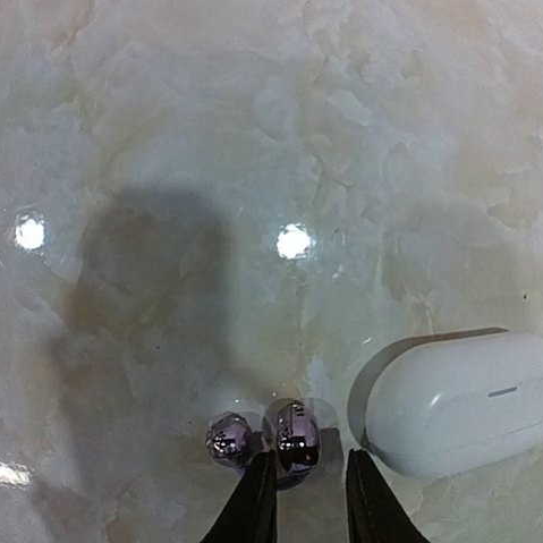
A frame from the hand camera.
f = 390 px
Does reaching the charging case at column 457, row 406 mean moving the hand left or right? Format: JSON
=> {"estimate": "right"}
